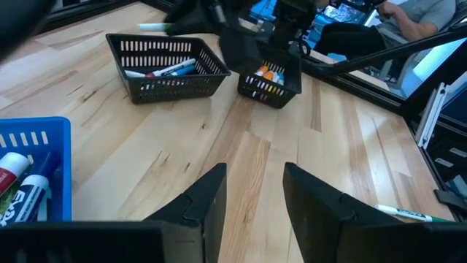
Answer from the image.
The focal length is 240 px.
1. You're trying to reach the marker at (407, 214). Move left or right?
right
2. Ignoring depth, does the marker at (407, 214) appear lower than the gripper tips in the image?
yes
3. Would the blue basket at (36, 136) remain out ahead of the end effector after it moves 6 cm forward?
yes
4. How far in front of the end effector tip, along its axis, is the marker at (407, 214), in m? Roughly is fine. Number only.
0.18
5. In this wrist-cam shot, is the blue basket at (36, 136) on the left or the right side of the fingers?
left
